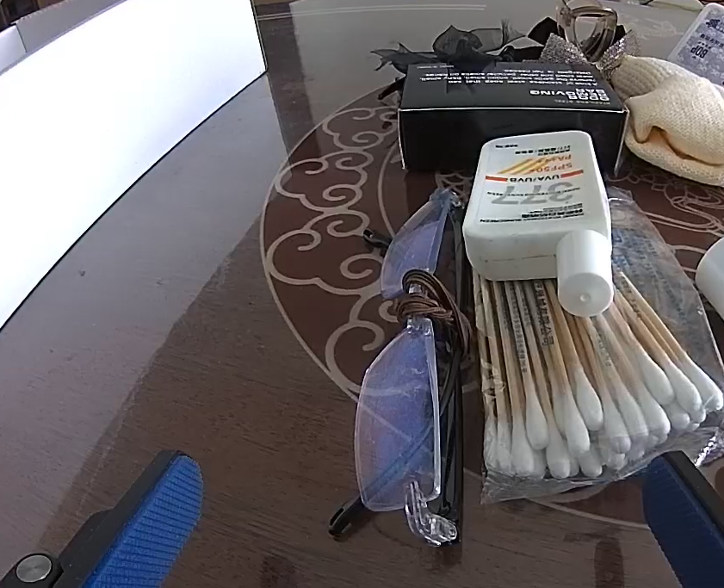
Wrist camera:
Prompt: Report the depth value at the black box at (513, 112). Report lengths in centimeters.
Response: approx. 21.4 cm

Prompt: How far is the cream knitted pouch at (698, 129) from me, looking through this camera (centimeters)?
Response: approx. 18.7 cm

Prompt: Give me the range from the camera to the white sunscreen bottle at (539, 215). Report lengths in centimeters.
Response: approx. 16.6 cm

Prompt: Let me know the depth of the spot at (657, 230). Report lengths in centimeters.
Response: approx. 17.9 cm

